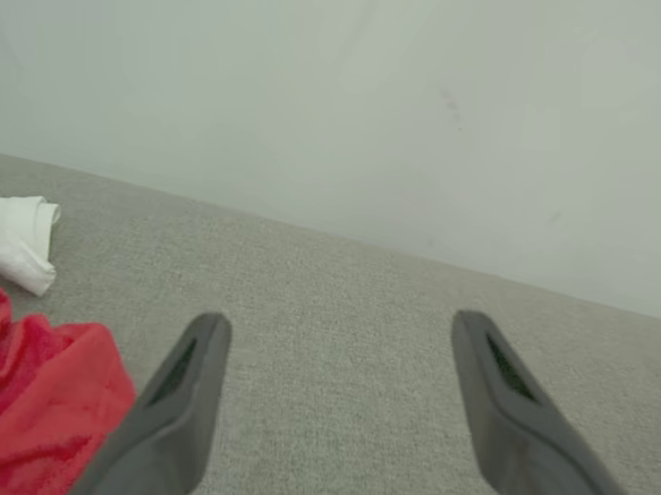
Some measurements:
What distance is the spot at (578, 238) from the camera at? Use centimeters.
The camera is 63.1 centimeters from the spot at (578, 238).
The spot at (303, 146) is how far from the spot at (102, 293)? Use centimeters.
Straight line: 34.2 centimeters.
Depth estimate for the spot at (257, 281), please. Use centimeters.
30.5 centimeters or so.
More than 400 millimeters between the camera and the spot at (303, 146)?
Yep
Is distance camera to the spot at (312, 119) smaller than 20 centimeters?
Nope
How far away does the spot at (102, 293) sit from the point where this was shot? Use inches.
Roughly 10.1 inches from the viewpoint.
